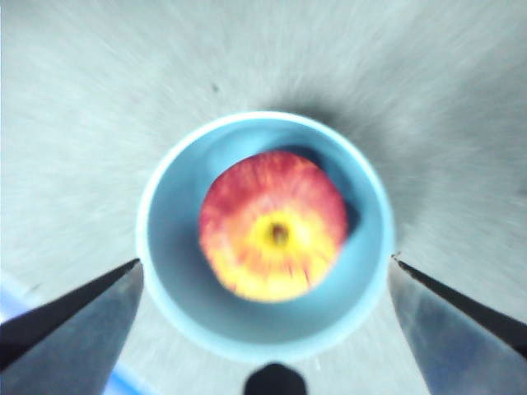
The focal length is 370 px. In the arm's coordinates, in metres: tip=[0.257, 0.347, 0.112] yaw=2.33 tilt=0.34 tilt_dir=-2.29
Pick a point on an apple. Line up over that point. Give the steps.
Apple: at (273, 218)
Spot straight below the gripper: (271, 251)
Offset right in the picture ≈ 0.001 m
Offset up in the picture ≈ 0.016 m
Picture right, in the arm's axes = (cos(yaw), sin(yaw)) = (cos(2.33), sin(2.33)) = (-0.688, 0.725)
Picture up, in the arm's axes = (-sin(yaw), cos(yaw)) = (-0.725, -0.688)
Move = offset right * picture right + offset up * picture up = 0.001 * (-0.688, 0.725) + 0.016 * (-0.725, -0.688) = (-0.012, -0.010) m
Target = tip + move = (0.257, 0.347) + (-0.012, -0.010) = (0.245, 0.337) m
Distance to move = sqrt((-0.012)^2 + (-0.010)^2) = 0.016 m
Lined up already (within 0.02 m)? 0.016 < 0.02, so yes
